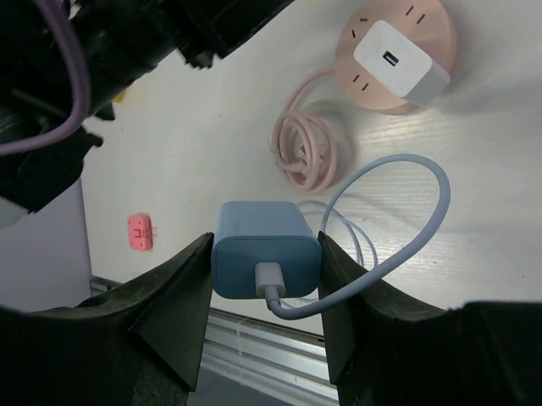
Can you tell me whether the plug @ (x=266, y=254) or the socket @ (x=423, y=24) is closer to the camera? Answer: the plug
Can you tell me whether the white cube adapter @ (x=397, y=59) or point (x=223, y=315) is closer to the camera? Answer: the white cube adapter @ (x=397, y=59)
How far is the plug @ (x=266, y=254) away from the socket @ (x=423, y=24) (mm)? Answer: 246mm
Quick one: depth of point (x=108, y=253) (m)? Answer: 0.720m
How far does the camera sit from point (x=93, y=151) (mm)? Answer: 723mm
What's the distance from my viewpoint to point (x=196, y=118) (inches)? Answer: 19.4in
